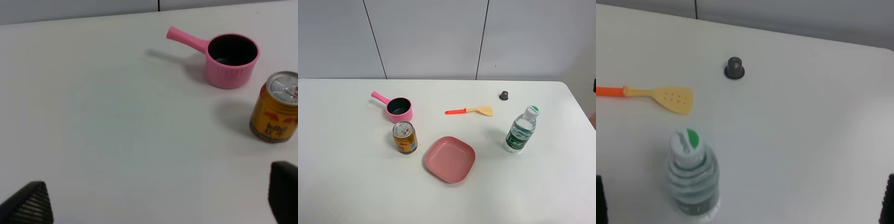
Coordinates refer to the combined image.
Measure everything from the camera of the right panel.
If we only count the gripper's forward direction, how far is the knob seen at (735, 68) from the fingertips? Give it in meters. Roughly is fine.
0.44 m in the pointing direction.

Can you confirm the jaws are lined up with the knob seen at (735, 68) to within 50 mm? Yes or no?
No.

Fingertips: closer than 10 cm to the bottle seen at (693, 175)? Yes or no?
No.

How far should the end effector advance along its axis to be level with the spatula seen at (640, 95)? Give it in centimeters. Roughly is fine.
40 cm ahead.

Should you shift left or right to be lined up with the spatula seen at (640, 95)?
Confirmed: left.

